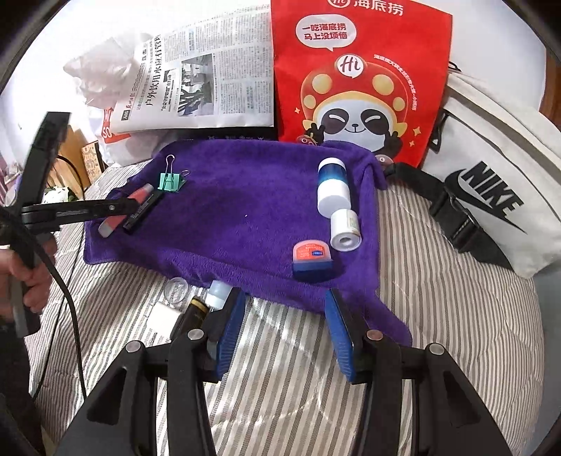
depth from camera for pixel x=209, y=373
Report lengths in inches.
Somewhere near 2.3 inches.

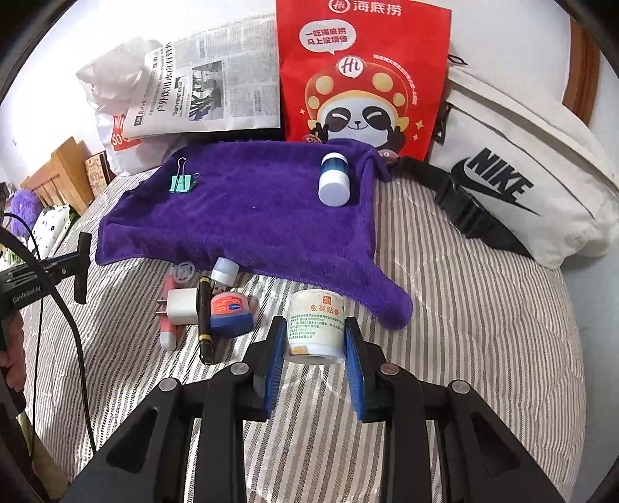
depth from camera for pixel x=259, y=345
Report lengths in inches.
Somewhere near 3.6 inches.

